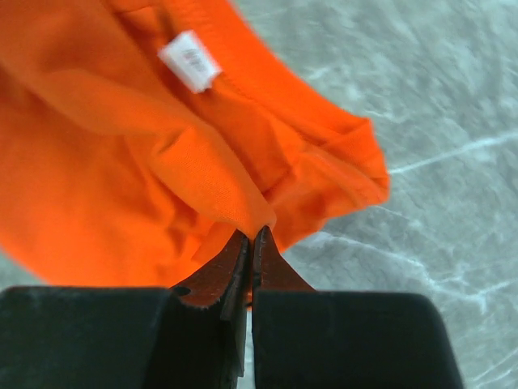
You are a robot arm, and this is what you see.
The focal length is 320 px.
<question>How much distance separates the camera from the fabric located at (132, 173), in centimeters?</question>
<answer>roughly 17.3 centimeters</answer>
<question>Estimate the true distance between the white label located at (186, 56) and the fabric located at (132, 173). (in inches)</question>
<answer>roughly 2.7 inches</answer>
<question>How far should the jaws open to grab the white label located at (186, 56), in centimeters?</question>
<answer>roughly 2.0 centimeters</answer>
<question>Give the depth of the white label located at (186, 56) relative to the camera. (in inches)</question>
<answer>roughly 6.4 inches</answer>
